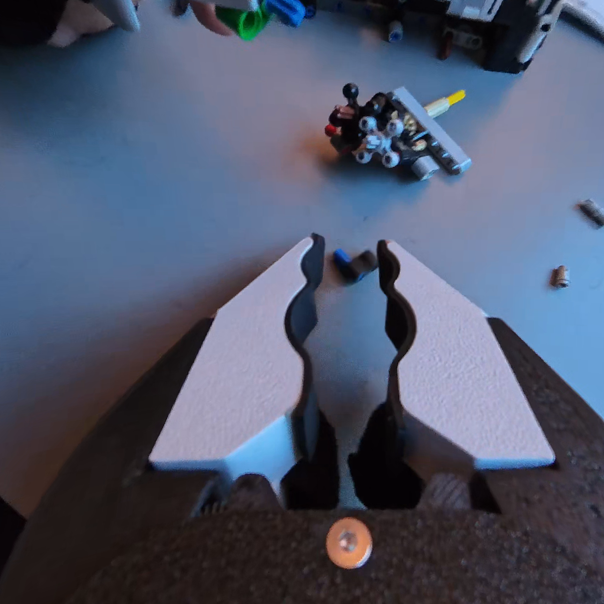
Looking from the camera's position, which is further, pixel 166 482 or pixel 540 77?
pixel 540 77

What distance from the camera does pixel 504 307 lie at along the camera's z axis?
16.1 centimetres

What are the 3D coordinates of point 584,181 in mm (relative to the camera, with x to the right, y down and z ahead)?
(151, -64, 179)

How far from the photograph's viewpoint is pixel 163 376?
85mm

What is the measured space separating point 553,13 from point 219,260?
197 mm

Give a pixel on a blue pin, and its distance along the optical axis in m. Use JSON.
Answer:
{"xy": [284, 7], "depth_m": 0.085}

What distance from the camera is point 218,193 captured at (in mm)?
174

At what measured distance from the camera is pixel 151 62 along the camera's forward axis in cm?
19.2

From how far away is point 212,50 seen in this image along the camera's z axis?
0.195 m

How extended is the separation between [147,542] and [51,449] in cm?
11.3

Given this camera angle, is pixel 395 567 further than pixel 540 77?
No

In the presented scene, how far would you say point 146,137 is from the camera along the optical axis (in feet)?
0.592

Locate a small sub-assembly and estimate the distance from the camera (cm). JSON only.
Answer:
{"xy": [393, 133], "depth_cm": 14.4}

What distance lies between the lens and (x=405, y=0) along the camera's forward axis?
17.8 cm

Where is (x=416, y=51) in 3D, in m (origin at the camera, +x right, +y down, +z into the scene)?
(0.065, -0.142, 0.199)

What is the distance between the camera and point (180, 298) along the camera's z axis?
0.161m

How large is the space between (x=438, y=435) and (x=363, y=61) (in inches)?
7.99

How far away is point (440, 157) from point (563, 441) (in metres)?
0.154
